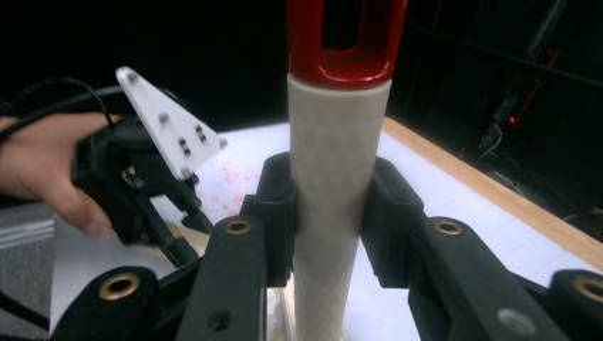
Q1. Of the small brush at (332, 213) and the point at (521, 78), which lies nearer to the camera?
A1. the small brush at (332, 213)

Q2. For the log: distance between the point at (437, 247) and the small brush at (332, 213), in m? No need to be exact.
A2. 0.03 metres

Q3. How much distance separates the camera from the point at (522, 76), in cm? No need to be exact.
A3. 156 centimetres

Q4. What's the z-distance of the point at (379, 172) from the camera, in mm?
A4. 89 millimetres

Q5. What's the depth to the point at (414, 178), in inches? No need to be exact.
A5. 18 inches

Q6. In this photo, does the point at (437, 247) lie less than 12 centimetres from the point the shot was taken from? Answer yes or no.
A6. yes

